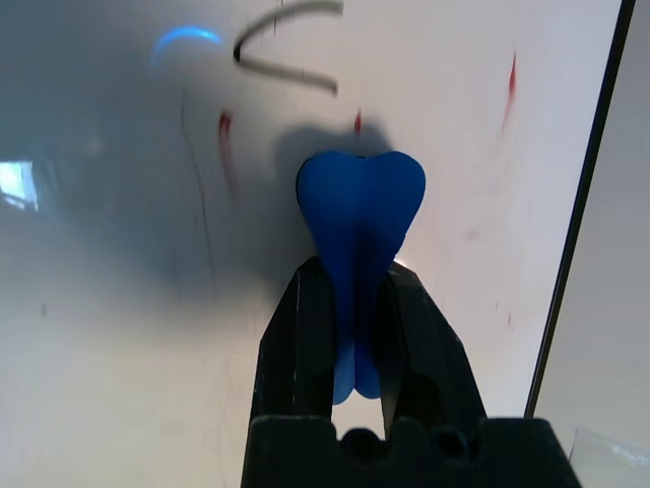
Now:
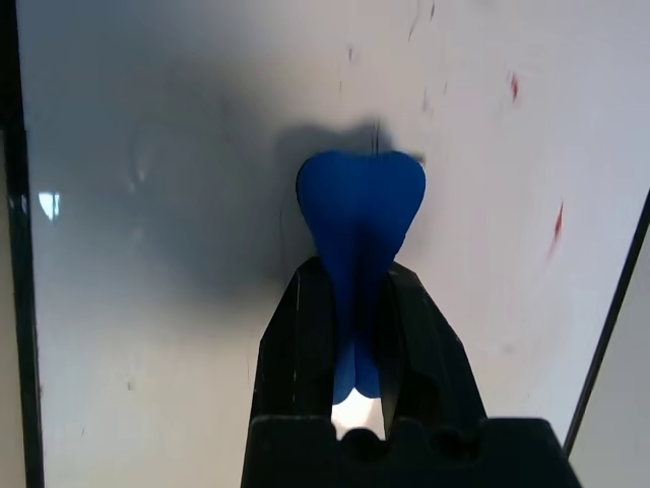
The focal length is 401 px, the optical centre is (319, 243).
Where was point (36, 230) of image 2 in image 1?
out of view
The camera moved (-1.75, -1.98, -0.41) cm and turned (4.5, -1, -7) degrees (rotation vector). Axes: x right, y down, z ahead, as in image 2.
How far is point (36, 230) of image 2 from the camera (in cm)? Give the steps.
In image 1: out of view, so can't triangulate
Depth by eye ≈ 10.1 cm
